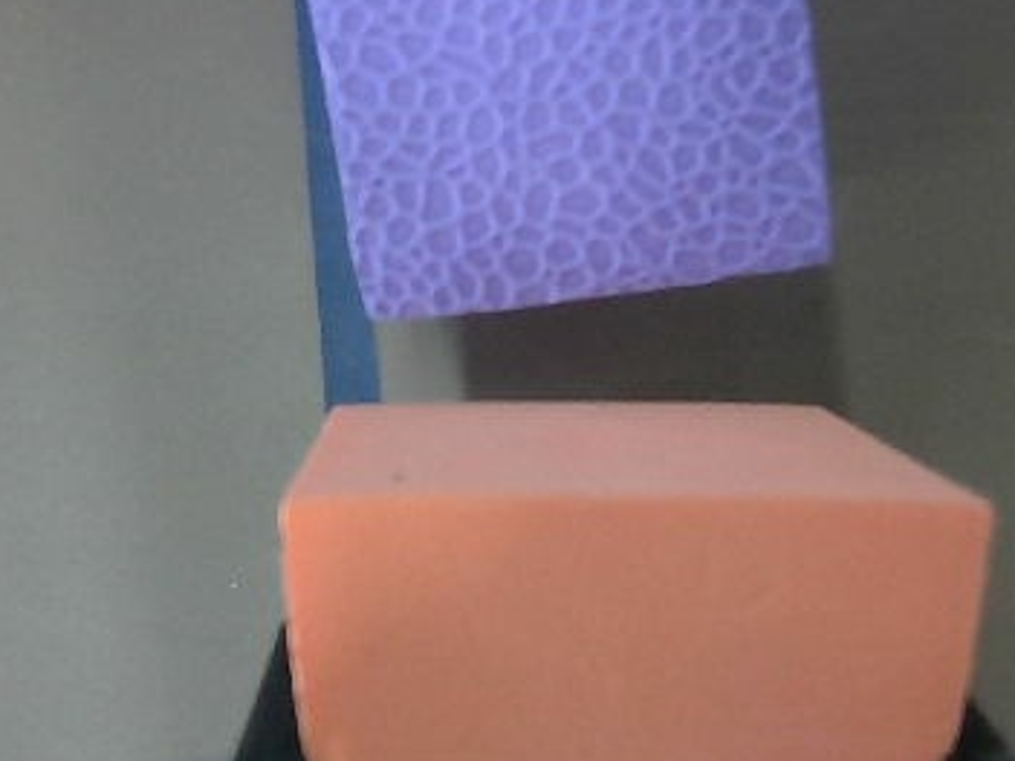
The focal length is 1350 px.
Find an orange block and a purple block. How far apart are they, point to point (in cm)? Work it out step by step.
Orange block: at (631, 658), depth ≈ 11.7 cm
Purple block: at (559, 1), depth ≈ 15.1 cm
Difference in the image plane ≈ 6.6 cm
Depth difference = 15.1 − 11.7 = 3.4 cm
Straight-line distance = √(difference in the image plane² + depth difference²) = √(6.6² + 3.4²) = 7.4 cm
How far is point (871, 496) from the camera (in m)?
0.12
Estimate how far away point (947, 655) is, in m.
0.12
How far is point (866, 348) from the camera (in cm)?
22.9
